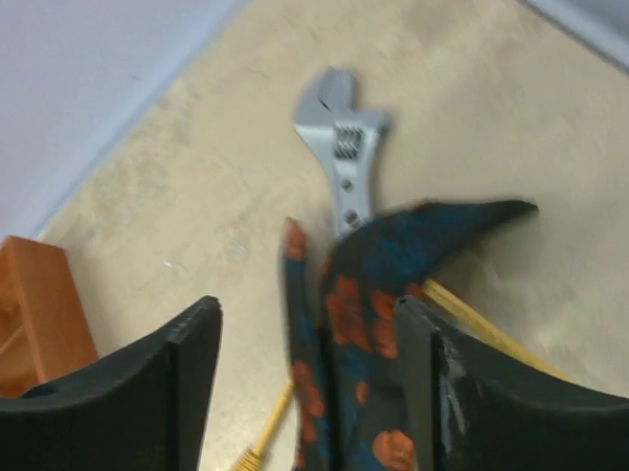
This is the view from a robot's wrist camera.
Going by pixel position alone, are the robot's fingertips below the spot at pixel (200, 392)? no
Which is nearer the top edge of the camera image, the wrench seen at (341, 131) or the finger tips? the wrench seen at (341, 131)
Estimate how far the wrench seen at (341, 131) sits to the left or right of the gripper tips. right by 0.8 inches
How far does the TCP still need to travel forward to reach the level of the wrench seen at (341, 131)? around 6.0 inches
